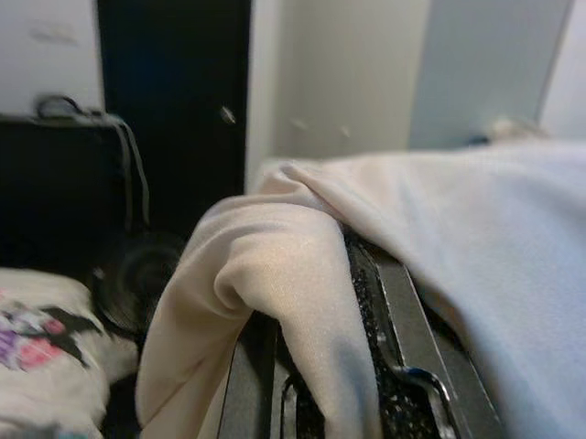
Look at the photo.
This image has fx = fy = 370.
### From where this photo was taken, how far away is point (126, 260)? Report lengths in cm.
97

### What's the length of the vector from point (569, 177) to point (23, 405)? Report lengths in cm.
76

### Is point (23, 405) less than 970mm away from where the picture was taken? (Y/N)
Y

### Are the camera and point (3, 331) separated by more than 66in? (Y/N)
N

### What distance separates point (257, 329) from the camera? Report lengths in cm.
6

